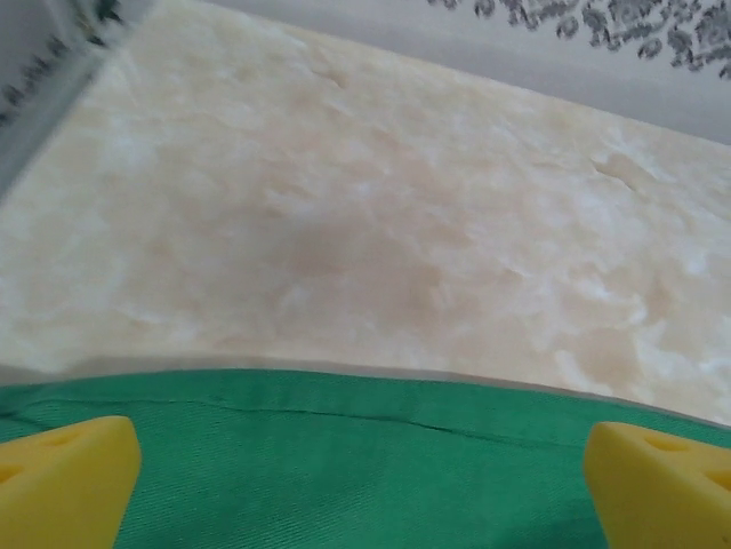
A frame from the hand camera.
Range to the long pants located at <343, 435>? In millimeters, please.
206 millimeters.
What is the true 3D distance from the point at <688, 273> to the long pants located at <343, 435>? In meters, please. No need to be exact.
Roughly 0.24 meters in a straight line.
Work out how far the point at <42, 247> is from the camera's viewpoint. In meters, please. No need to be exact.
Maybe 0.24 meters.
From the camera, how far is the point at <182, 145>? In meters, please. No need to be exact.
Estimated at 0.28 meters.
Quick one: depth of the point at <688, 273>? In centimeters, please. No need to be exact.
Estimated at 28 centimeters.
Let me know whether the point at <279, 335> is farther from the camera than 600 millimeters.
No
